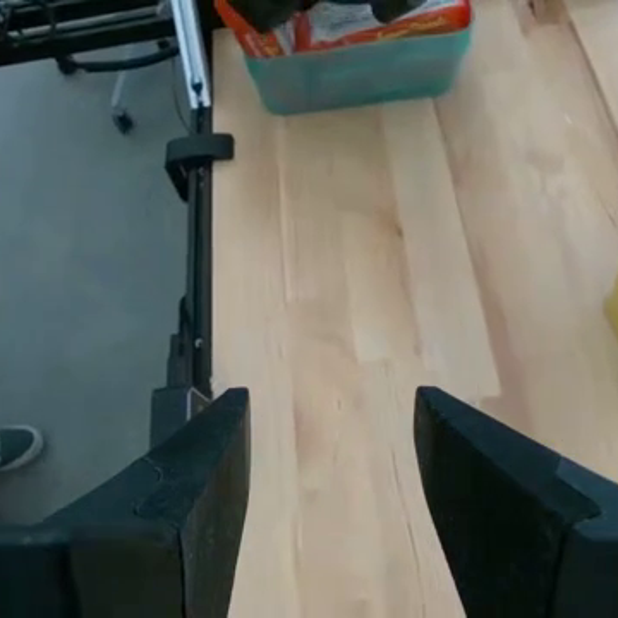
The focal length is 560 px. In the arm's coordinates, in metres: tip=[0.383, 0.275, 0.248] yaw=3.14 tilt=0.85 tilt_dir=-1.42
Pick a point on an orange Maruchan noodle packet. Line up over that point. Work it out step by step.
Orange Maruchan noodle packet: pixel (333, 24)
Spot straight below the gripper: (374, 537)
Gap right in the picture ≈ -0.004 m
Gap up in the picture ≈ 0.379 m
Picture right, in the arm's axes = (cos(yaw), sin(yaw)) = (cos(3.14), sin(3.14)) = (-1.000, 0.002)
Picture up, in the arm's axes = (-sin(yaw), cos(yaw)) = (-0.002, -1.000)
Move = gap right × picture right + gap up × picture up = -0.004 × (-1.000, 0.002) + 0.379 × (-0.002, -1.000) = (0.003, -0.379) m
Target = tip + move = (0.383, 0.275) + (0.003, -0.379) = (0.386, -0.104) m
Length of the move = √(0.003² + (-0.379)²) = 0.379 m
Already lined up (within 0.02 m)? 0.379 ≥ 0.02, so no
